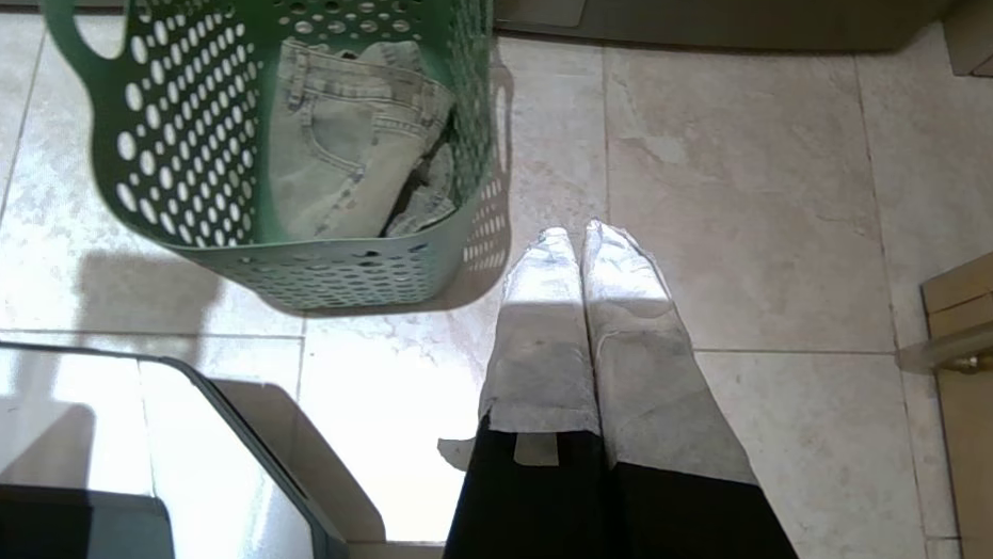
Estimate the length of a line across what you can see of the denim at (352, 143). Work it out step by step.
Real span ≈ 17.2 cm
Edge pixels: (269, 139), (433, 147)
Span in the image = √((433 - 269)² + (147 - 139)²) = 164 px
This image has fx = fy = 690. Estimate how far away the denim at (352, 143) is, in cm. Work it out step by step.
Distance from the camera = focal length × real span / span in the image = 690 × 17.2 / 164 = 72.4 cm
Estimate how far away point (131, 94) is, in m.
0.529
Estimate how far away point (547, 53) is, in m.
0.864
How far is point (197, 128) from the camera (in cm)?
62.6
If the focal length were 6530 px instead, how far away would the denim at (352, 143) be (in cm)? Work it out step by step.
Distance from the camera = focal length × real span / span in the image = 6530 × 17.2 / 164 = 684.9 cm
